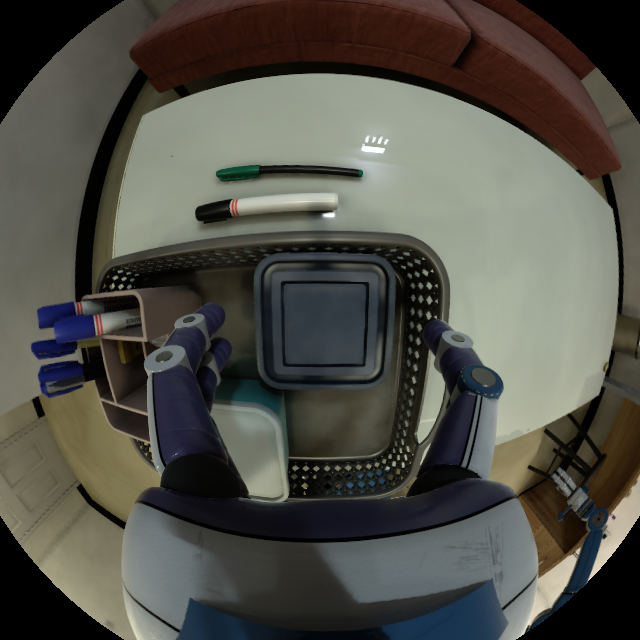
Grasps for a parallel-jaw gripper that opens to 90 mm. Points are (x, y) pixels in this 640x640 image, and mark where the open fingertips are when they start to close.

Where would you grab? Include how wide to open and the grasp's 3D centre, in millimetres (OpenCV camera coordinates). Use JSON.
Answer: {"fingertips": [[264, 190], [264, 225]], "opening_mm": 36, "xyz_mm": [-53, -106, 191]}

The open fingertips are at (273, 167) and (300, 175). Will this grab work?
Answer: No

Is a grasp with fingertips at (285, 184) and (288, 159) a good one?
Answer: Yes

